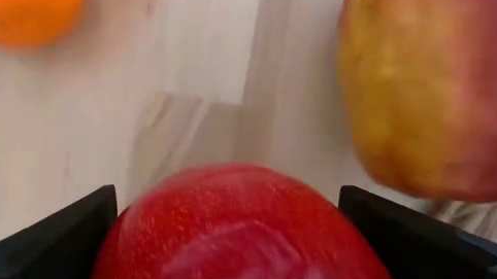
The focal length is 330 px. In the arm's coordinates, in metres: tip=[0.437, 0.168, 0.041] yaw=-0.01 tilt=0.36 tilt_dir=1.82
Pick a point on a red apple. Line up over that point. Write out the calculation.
Red apple: at (246, 247)
Spot straight below the gripper: (233, 198)
Gap right in the image ≈ 0.002 m
Gap up in the image ≈ -0.001 m
Image right, in the arm's axes = (cos(yaw), sin(yaw)) = (cos(-0.01), sin(-0.01)) = (1.000, -0.010)
Image up, in the arm's axes = (-sin(yaw), cos(yaw)) = (0.010, 1.000)
Move = gap right * image right + gap up * image up = 0.002 * (1.000, -0.010) + (-0.001) * (0.010, 1.000) = (0.002, -0.001) m
Target = tip + move = (0.437, 0.168) + (0.002, -0.001) = (0.439, 0.167) m
Distance to move = sqrt(0.002^2 + (-0.001)^2) = 0.002 m
Already lined up (within 0.02 m)? 0.002 < 0.02, so yes
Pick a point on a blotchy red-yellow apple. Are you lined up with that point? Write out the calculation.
Blotchy red-yellow apple: at (437, 71)
Spot straight below the gripper: (233, 198)
Gap right in the image ≈ 0.051 m
Gap up in the image ≈ 0.037 m
Image right, in the arm's axes = (cos(yaw), sin(yaw)) = (cos(-0.01), sin(-0.01)) = (1.000, -0.010)
Image up, in the arm's axes = (-sin(yaw), cos(yaw)) = (0.010, 1.000)
Move = gap right * image right + gap up * image up = 0.051 * (1.000, -0.010) + 0.037 * (0.010, 1.000) = (0.051, 0.036) m
Target = tip + move = (0.437, 0.168) + (0.051, 0.036) = (0.488, 0.204) m
Distance to move = sqrt(0.051^2 + 0.036^2) = 0.062 m
Lined up (within 0.02 m)? 0.062 >= 0.02, so no
